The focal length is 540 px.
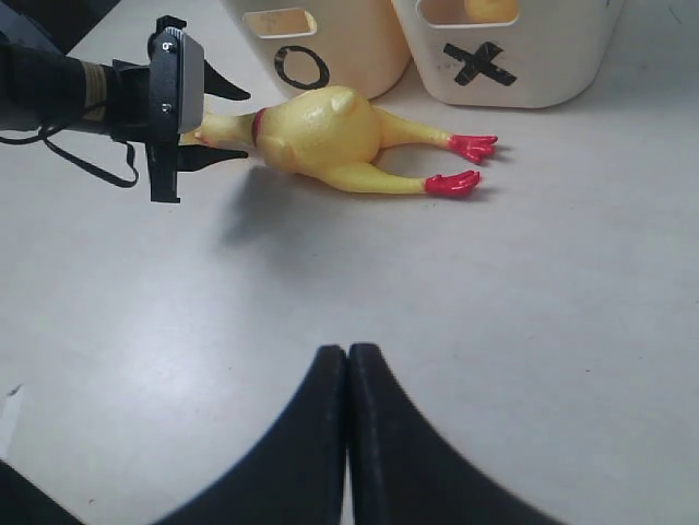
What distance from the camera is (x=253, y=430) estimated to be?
1.271ft

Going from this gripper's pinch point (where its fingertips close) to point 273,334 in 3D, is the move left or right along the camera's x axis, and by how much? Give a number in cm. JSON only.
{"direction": "left", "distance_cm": 5.9}

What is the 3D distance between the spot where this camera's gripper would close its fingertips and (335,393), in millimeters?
27

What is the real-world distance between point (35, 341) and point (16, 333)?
0.035 meters

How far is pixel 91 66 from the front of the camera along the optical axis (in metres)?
0.412

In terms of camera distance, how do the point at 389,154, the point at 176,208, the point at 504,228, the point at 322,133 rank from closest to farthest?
the point at 504,228, the point at 322,133, the point at 389,154, the point at 176,208

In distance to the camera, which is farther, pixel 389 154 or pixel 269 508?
pixel 389 154

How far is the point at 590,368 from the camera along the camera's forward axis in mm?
330

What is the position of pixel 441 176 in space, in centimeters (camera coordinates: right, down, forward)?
(7.7, -5.2, 44.2)

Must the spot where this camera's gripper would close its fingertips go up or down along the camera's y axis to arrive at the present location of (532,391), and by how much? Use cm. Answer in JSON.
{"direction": "down", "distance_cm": 6.1}

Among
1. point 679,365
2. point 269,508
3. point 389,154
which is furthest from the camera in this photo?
point 389,154

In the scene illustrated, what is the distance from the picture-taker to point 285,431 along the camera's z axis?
8.2 centimetres

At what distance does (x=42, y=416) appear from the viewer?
46.9cm

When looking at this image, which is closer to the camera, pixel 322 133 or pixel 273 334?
pixel 273 334

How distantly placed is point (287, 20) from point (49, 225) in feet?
1.254

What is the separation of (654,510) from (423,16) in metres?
0.365

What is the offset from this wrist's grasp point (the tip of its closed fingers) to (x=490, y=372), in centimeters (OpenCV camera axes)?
(9.3, 5.4, 23.0)

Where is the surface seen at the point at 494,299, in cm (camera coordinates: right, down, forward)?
(10.3, 4.2, 38.0)

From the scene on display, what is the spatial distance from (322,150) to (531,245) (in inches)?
7.44

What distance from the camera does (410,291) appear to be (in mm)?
408

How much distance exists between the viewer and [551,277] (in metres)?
0.374

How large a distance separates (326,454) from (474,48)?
1.367 feet

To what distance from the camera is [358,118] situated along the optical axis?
1.496 feet

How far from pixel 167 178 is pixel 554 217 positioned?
29.8 cm

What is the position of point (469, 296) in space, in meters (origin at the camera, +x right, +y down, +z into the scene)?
(0.087, 0.041, 0.388)

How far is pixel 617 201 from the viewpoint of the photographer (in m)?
0.390

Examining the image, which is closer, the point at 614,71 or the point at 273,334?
the point at 273,334
